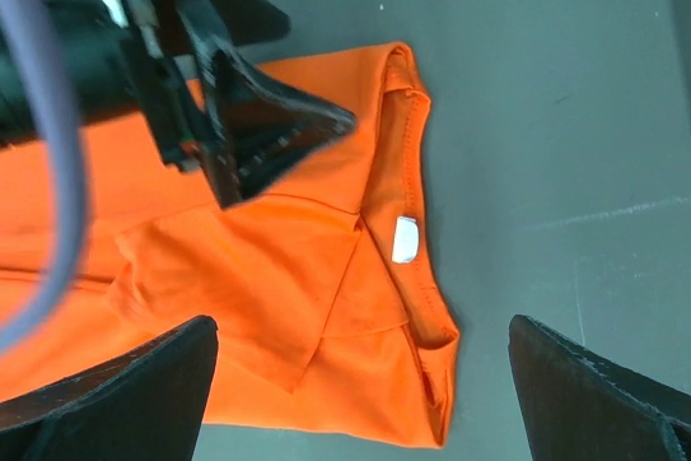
(1) To align with the stationary gripper, must the small white label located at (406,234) move right? Reply YES or NO.
Solution: NO
(2) As the frame is displayed, does the orange cloth located at (339,336) sit down or up from the small white label?
Solution: down
(3) gripper right or left of the orange cloth located at (339,336)?
Solution: right
(4) Does pushing the gripper 200 mm ahead make its fingertips undershoot the small white label? Reply YES or NO.
Solution: NO
